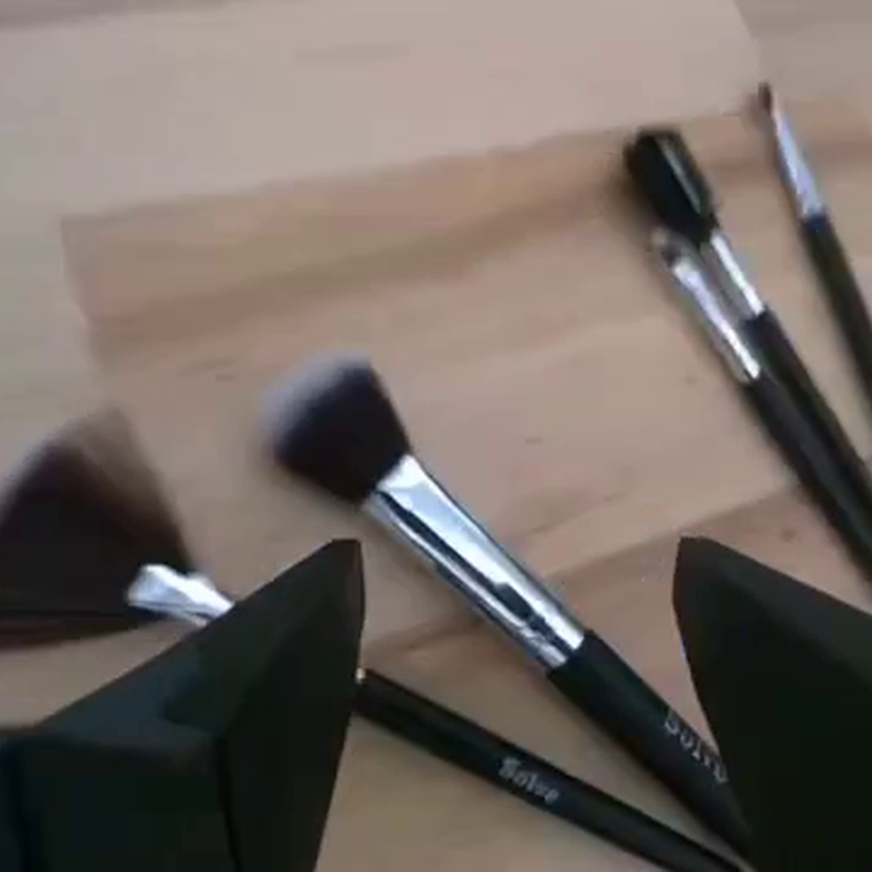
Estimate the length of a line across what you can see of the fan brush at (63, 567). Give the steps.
Physical size ~ 3.1 cm
Opposite edges: (21, 465), (92, 635)
Size in pixels = sqrt((92 - 21)**2 + (635 - 465)**2) = 184 px
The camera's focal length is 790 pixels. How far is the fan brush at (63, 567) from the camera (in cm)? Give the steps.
Depth = focal length * physical size / size in pixels = 790 * 3.1 / 184 = 13.3 cm
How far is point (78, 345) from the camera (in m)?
0.14
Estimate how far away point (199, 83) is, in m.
0.15
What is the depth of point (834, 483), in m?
0.18
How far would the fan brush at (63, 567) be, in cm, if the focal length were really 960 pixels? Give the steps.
Depth = focal length * physical size / size in pixels = 960 * 3.1 / 184 = 16.2 cm
